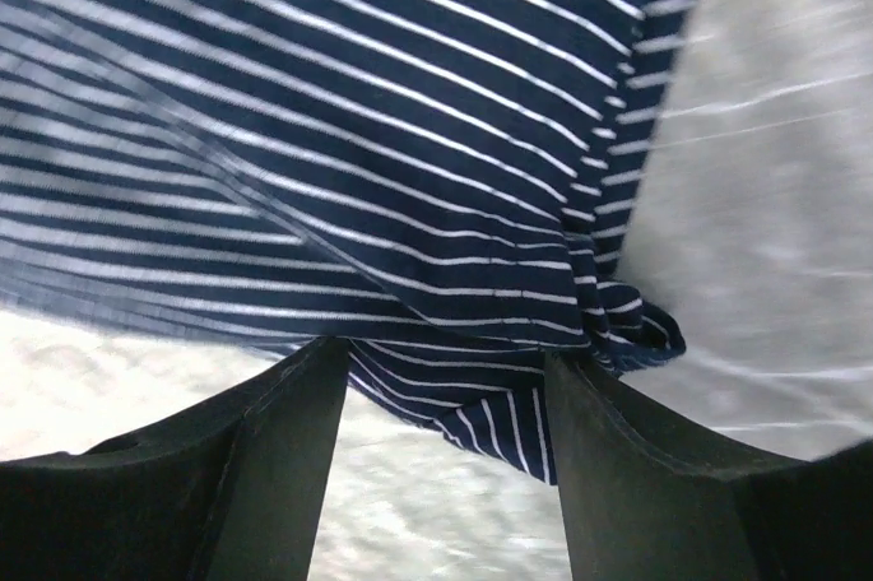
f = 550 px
[request] From the wrist camera view, how far is the striped cloth located at (260, 159) from the fingertips in centimetres? A rough figure will do.
[reply] 6 centimetres
